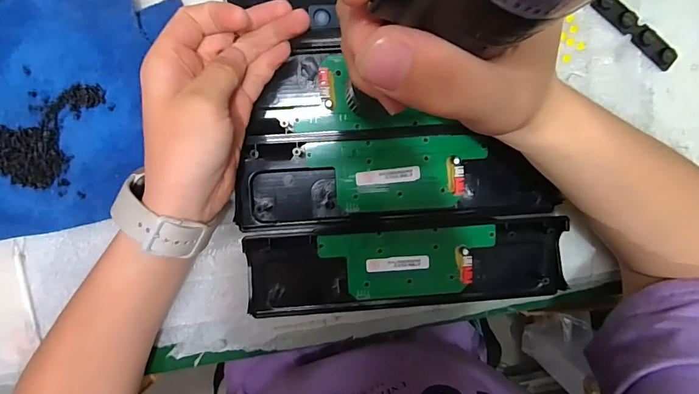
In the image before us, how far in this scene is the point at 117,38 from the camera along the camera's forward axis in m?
0.268

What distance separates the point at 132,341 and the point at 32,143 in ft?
0.530

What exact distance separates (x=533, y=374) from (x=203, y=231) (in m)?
1.175

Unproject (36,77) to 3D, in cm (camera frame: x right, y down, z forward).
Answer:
(-22.6, -8.6, 27.9)

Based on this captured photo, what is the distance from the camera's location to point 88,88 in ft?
0.918

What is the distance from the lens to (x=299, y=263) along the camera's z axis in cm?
30.8

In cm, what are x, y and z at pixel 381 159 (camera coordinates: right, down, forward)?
(2.4, -2.8, 29.4)

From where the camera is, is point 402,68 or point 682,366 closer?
point 402,68

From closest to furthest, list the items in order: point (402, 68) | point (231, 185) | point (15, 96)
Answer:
point (402, 68), point (231, 185), point (15, 96)

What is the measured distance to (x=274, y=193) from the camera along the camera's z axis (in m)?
0.299

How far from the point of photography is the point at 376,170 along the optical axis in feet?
0.966

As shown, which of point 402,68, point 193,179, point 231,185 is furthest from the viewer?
point 231,185

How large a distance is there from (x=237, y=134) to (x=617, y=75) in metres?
0.296

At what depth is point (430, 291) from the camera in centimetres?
30.5

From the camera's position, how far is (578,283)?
325 millimetres

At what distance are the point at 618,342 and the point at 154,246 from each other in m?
0.308

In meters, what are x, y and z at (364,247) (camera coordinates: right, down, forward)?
(0.011, 0.039, 0.298)

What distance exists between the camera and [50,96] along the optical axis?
0.281 metres

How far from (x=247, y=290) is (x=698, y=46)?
0.397 meters

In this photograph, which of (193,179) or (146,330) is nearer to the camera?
(193,179)

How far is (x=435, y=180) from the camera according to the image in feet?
0.974

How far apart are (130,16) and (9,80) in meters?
0.102

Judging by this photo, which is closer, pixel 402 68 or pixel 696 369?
pixel 402 68
